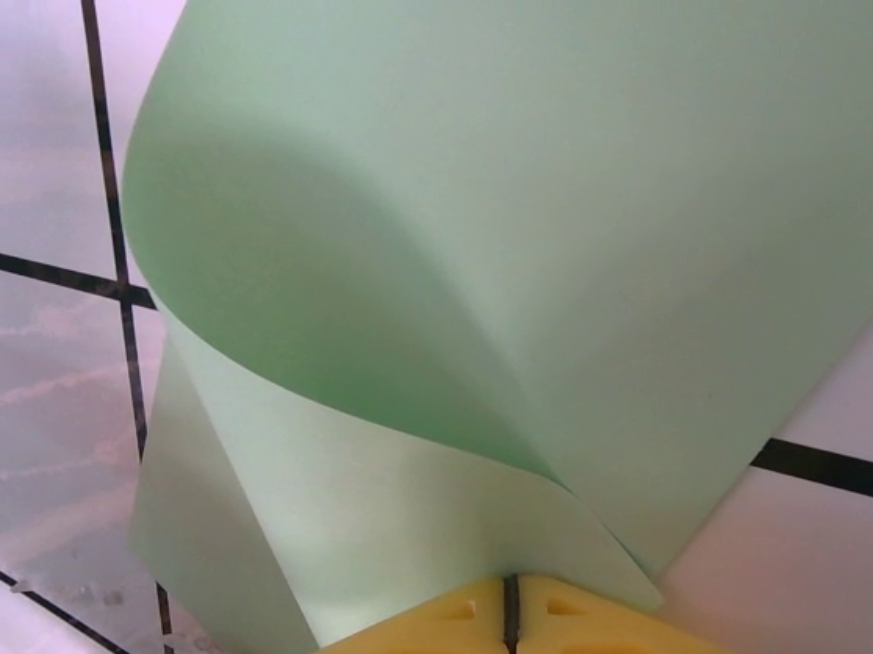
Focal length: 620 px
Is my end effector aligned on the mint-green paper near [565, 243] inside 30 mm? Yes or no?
no
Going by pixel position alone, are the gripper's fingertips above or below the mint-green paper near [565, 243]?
below
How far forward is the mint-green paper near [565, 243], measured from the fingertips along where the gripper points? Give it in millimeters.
8
